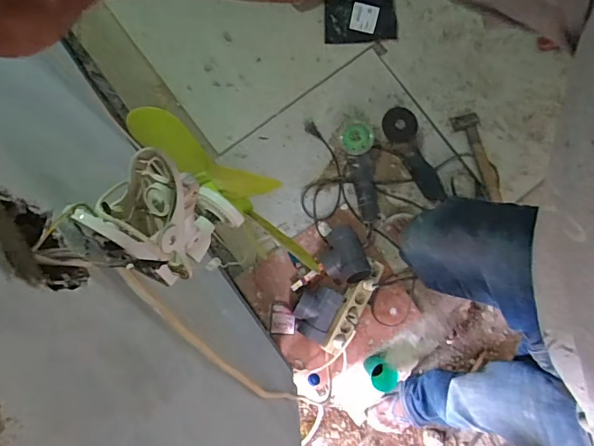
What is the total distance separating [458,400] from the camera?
990 mm

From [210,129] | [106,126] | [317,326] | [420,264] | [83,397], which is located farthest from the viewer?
[210,129]

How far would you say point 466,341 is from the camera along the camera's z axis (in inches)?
55.01

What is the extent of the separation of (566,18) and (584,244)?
16.6 centimetres

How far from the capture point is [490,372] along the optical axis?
2.764 feet

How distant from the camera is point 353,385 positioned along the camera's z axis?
126.7cm

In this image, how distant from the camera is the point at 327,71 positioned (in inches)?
53.50

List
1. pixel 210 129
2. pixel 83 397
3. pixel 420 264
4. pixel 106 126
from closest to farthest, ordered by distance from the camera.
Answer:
pixel 83 397 → pixel 420 264 → pixel 106 126 → pixel 210 129

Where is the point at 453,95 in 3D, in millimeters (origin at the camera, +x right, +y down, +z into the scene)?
(489, -397, 1393)

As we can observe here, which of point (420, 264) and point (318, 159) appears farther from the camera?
point (318, 159)

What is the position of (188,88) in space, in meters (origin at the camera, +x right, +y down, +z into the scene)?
(-0.315, -0.391, 1.293)

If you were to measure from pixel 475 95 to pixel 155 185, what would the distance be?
1254 millimetres

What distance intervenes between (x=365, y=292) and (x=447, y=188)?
42.4cm

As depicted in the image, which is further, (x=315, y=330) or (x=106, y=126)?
(x=315, y=330)

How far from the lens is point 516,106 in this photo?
54.57 inches

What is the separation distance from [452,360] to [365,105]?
2.731ft

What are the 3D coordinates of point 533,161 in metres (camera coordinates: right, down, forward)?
(0.727, -0.190, 1.370)

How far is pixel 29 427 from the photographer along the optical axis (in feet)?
0.62

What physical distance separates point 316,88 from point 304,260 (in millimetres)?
869

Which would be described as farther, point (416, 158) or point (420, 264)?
point (416, 158)

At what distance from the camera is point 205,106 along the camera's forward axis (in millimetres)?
1313

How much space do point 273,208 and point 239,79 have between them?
39.5 cm

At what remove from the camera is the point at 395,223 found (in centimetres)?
130.6
